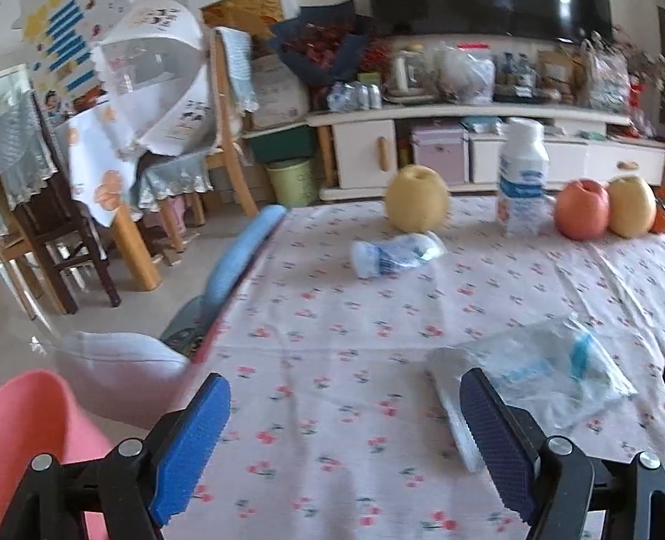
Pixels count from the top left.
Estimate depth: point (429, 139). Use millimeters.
Approximately 1243mm.
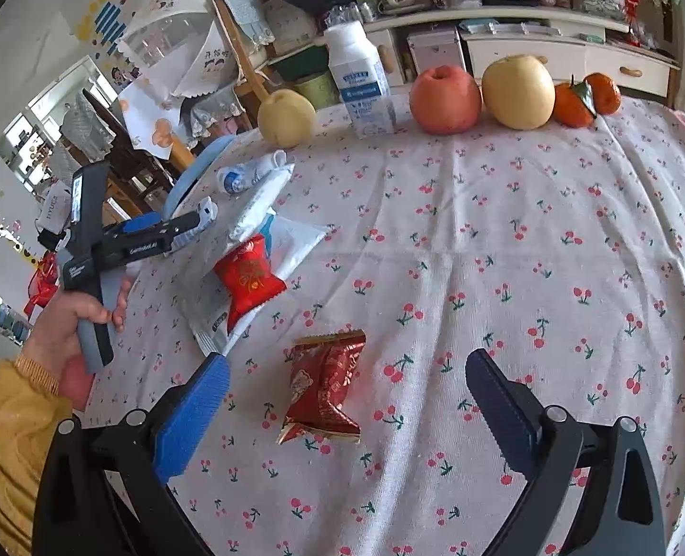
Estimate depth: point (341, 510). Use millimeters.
Approximately 127mm.
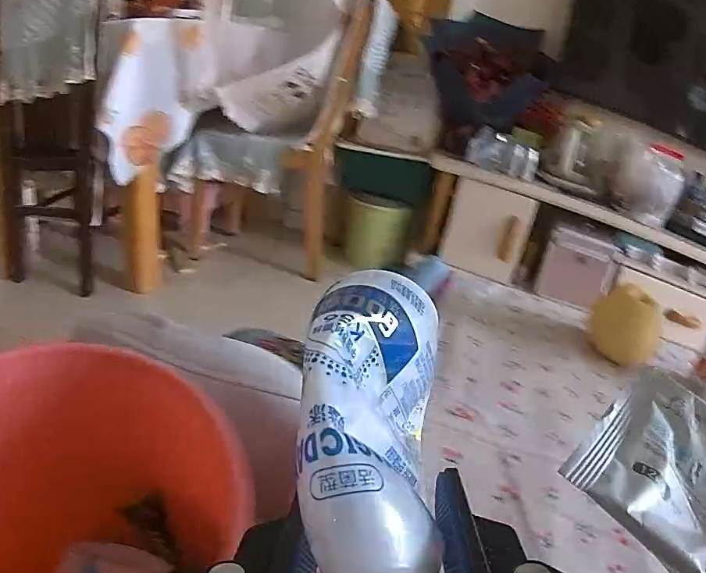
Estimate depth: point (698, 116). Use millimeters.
Approximately 1280mm.
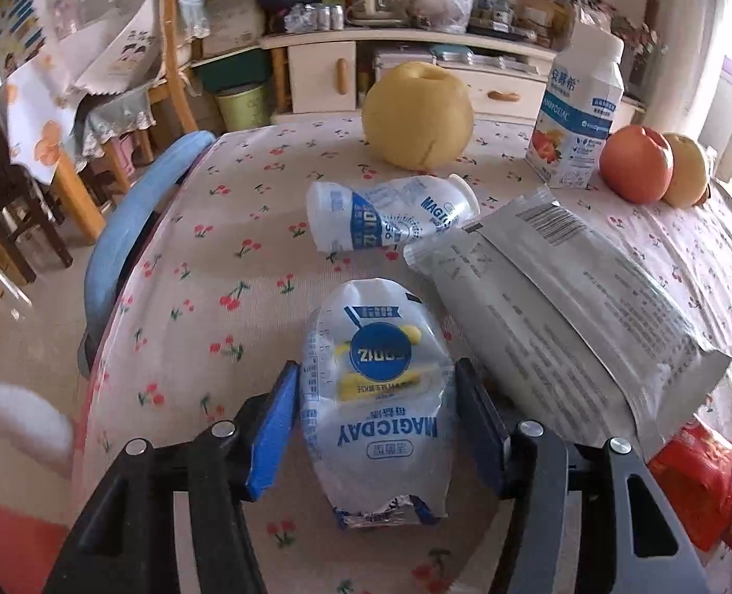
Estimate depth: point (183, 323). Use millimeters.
Approximately 144mm.
